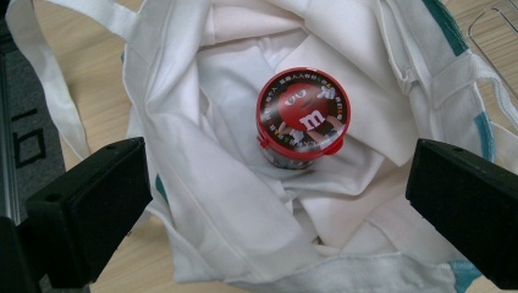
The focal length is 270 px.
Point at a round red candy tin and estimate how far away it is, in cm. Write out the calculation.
Pixel: (303, 117)
Edges: (257, 118), (350, 118)
Size in pixels = 350 − 257 = 93 px
Physical size ≈ 6.2 cm
Depth = focal length × physical size ÷ size in pixels = 270 × 6.2 ÷ 93 = 18.0 cm
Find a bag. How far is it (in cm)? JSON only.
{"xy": [317, 228], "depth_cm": 20.8}
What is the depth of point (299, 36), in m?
0.278
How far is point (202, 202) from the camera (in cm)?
18.4
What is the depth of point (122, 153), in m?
0.079
